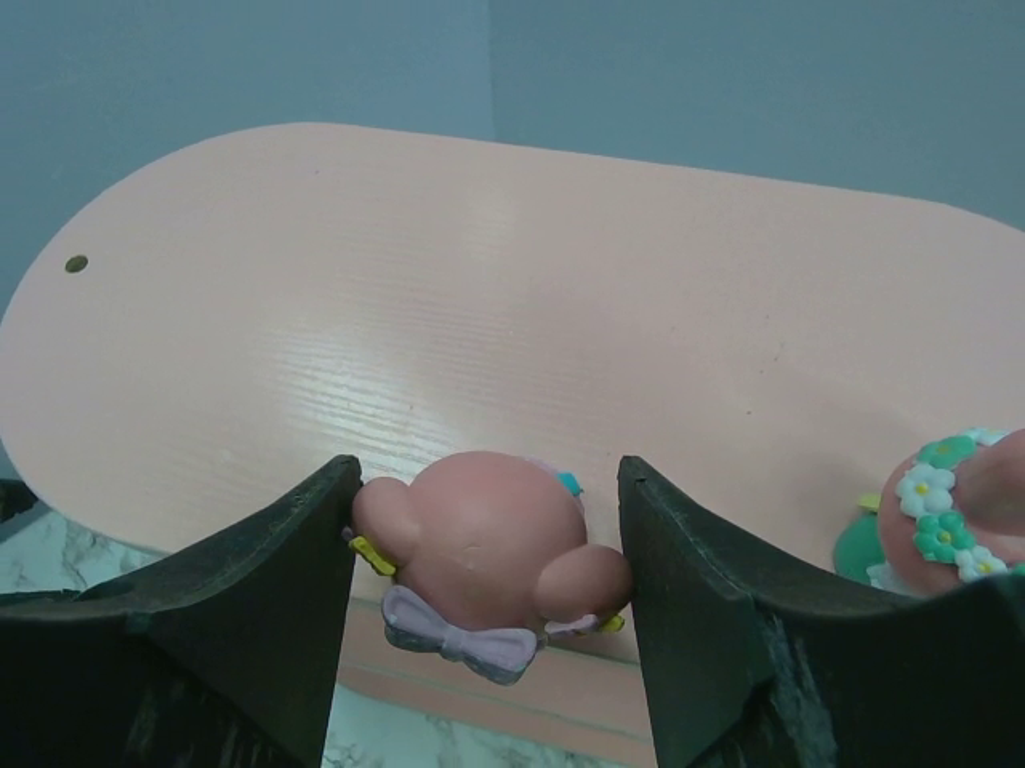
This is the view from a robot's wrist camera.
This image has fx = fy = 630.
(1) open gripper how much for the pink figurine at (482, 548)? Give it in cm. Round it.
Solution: 4 centimeters
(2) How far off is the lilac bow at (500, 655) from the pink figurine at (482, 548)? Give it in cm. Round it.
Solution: 2 centimeters
